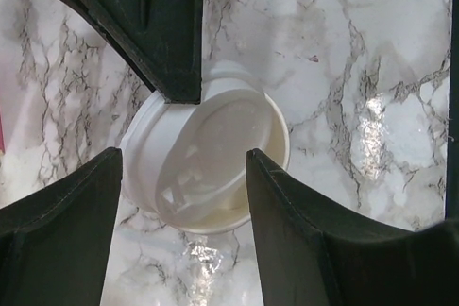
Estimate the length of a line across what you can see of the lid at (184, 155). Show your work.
Real size ~ 8.3 cm
Endpoints: (151, 210), (239, 66)
Size in the image = sqrt((239 - 151)**2 + (210 - 66)**2) = 169 px
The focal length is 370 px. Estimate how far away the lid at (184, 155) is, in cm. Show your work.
Depth = focal length * real size / size in the image = 370 * 8.3 / 169 = 18.2 cm
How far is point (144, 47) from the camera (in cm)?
14.8
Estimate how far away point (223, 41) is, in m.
0.340
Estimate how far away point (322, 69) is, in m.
0.318
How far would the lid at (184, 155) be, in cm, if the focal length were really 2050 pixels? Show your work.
Depth = focal length * real size / size in the image = 2050 * 8.3 / 169 = 100.7 cm
